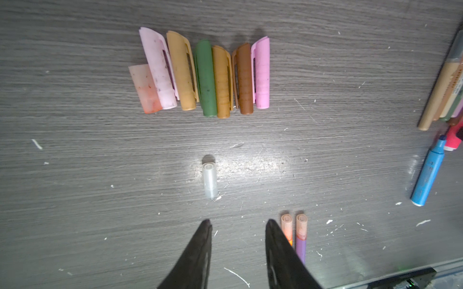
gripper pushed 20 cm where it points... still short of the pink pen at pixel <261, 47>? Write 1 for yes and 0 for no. 0
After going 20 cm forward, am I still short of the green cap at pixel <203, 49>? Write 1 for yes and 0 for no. 0
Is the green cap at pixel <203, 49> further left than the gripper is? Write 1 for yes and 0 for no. 1
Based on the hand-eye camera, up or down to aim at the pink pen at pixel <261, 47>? up
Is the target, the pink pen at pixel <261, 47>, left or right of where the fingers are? right
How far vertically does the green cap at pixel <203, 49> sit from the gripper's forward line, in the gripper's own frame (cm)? 9 up
